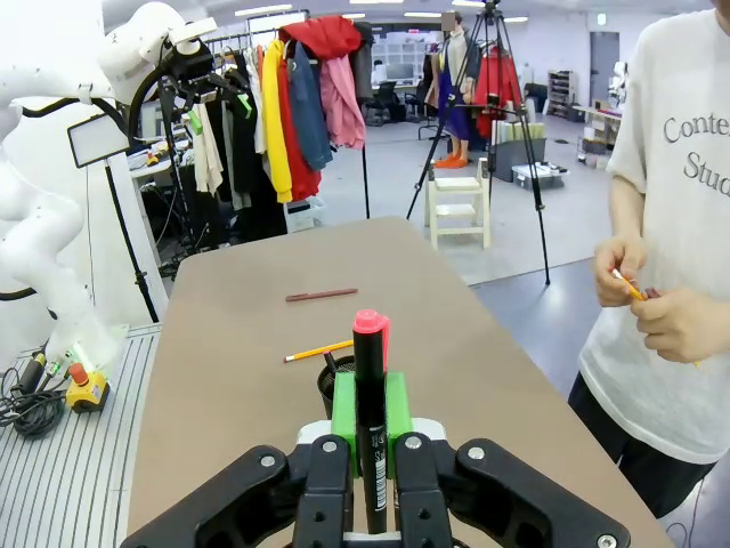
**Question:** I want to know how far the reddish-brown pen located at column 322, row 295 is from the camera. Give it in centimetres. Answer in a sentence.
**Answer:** The reddish-brown pen located at column 322, row 295 has a depth from the camera of 80.6cm.

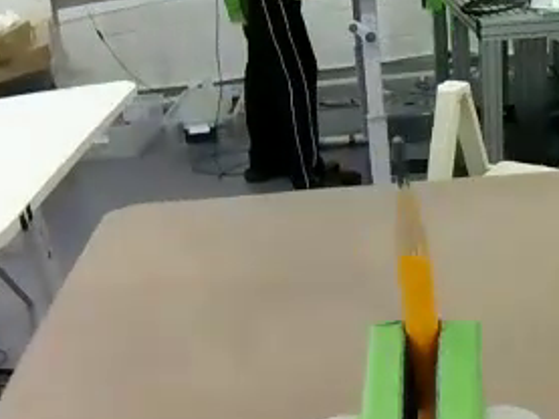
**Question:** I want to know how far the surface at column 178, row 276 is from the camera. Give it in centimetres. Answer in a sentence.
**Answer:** The surface at column 178, row 276 has a depth from the camera of 60.4cm.

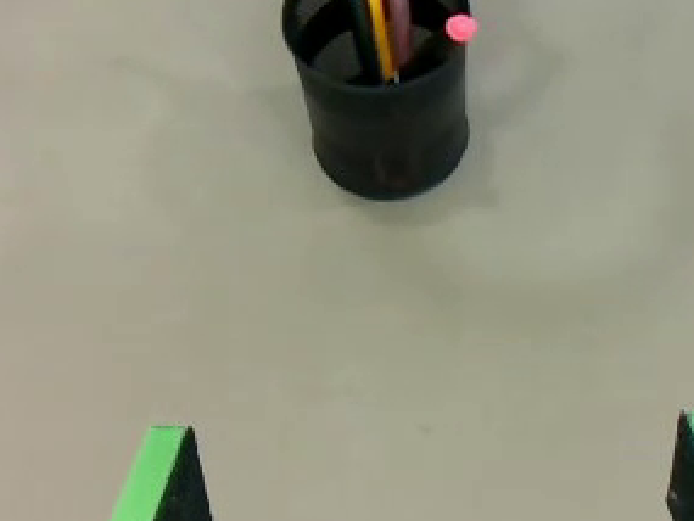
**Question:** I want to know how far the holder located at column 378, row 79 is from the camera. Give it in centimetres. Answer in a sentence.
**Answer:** The holder located at column 378, row 79 has a depth from the camera of 39.2cm.

